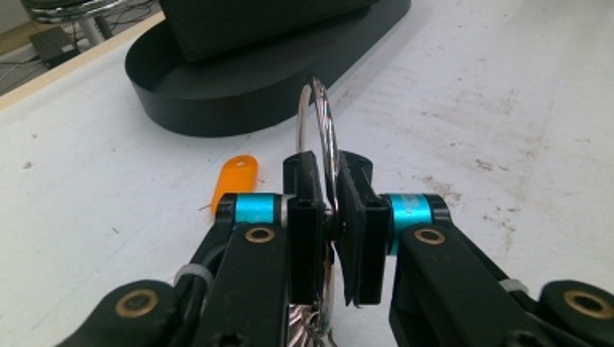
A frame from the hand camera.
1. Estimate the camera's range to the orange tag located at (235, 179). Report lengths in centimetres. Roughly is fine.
Roughly 19 cm.
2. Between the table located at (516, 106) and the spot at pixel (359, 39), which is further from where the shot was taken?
The spot at pixel (359, 39).
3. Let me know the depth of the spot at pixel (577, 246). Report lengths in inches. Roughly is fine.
Roughly 6 in.
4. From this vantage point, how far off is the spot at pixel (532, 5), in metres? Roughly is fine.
Roughly 0.31 m.
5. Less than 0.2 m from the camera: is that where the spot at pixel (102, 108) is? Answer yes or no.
No.
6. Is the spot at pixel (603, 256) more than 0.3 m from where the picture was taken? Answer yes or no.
No.
